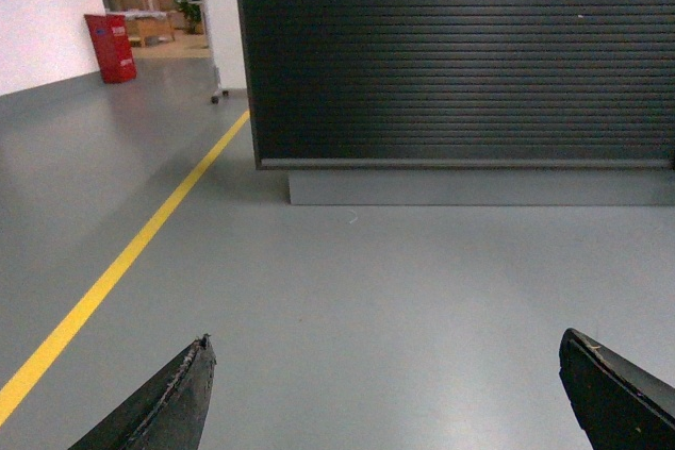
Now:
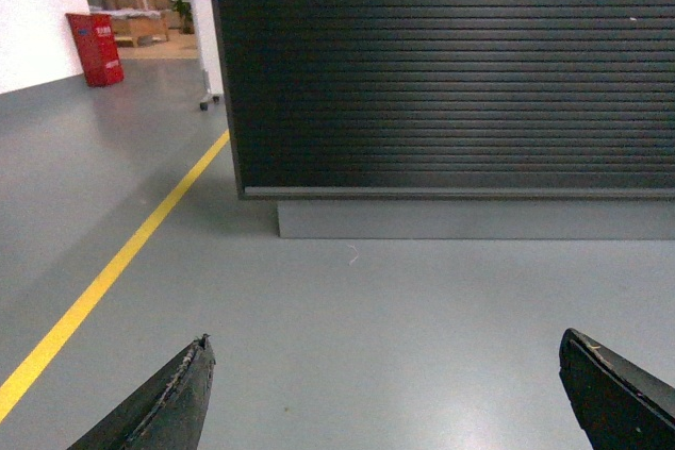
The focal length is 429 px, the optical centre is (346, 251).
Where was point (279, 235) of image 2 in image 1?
[289, 203]
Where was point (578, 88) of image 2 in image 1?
[545, 72]
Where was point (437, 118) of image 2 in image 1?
[426, 98]
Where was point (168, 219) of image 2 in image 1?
[192, 192]
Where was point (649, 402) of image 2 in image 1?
on the gripper
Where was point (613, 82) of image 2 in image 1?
[575, 66]
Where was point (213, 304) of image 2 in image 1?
[238, 255]
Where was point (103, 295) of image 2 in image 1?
[144, 249]
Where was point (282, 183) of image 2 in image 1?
[295, 155]
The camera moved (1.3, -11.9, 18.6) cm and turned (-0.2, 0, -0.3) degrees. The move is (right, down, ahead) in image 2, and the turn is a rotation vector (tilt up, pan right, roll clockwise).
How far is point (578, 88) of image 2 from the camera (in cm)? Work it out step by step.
In image 1: (545, 72)
Lens distortion: small
Without the rotation = (545, 72) rotated by (0.2, 0, 0.3) degrees = (546, 71)
Disparity in x = 546 − 578 = -32 px
Pixels from centre = 546 − 346 = 200 px
Depth = (focal length × move right − pixels from centre × move ahead) ÷ disparity = (429 × 1.3 − 200 × 18.6) ÷ (-32) = (557.7 − 3720) ÷ (-32) = -3162.3 ÷ (-32) = 98.8 cm
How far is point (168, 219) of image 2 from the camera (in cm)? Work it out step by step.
In image 1: (192, 192)
Lens distortion: small
Without the rotation = (192, 192) rotated by (0.2, 0, 0.3) degrees = (192, 190)
Disparity in y = 190 − 219 = -29 px
Pixels from centre = 190 − 251 = -61 px
Depth = (focal length × move down − pixels from centre × move ahead) ÷ disparity = (429 × (-11.9) − (-61) × 18.6) ÷ (-29) = (-5105.1 − (-1134.6)) ÷ (-29) = -3970.5 ÷ (-29) = 136.9 cm
